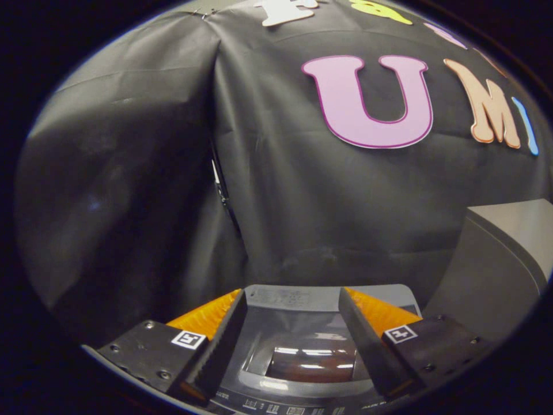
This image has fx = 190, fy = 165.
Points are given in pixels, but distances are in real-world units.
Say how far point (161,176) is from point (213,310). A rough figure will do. Roughly 10 inches in a straight line.
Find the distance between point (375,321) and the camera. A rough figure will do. Its depth is about 3 inches.
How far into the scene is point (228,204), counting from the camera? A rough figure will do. Looks like 14 inches.
